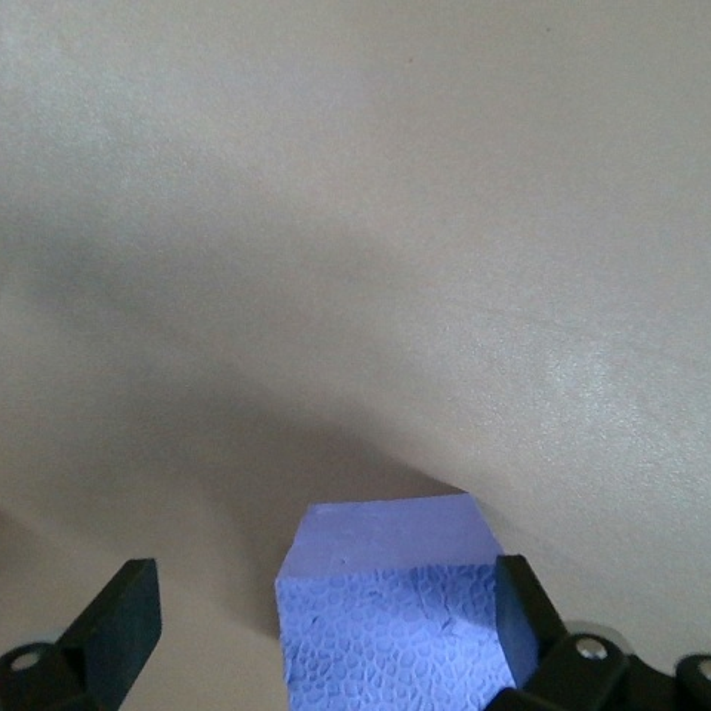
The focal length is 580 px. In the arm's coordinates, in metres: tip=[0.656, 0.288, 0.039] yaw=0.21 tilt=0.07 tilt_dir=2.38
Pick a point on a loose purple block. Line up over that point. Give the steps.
Loose purple block: at (393, 600)
Going straight down, the gripper lands at: (328, 566)
Error right in the picture: about 0.018 m
Error up in the picture: about -0.001 m
Picture right, in the arm's axes = (cos(yaw), sin(yaw)) = (cos(0.21), sin(0.21)) = (0.978, 0.208)
Picture up, in the arm's axes = (-sin(yaw), cos(yaw)) = (-0.208, 0.978)
Move = error right * picture right + error up * picture up = 0.018 * (0.978, 0.208) + (-0.001) * (-0.208, 0.978) = (0.018, 0.003) m
Goal = tip + move = (0.656, 0.288) + (0.018, 0.003) = (0.674, 0.291) m
Length of the move = sqrt(0.018^2 + 0.003^2) = 0.018 m
Already lined up (within 0.02 m)? 0.018 < 0.02, so yes
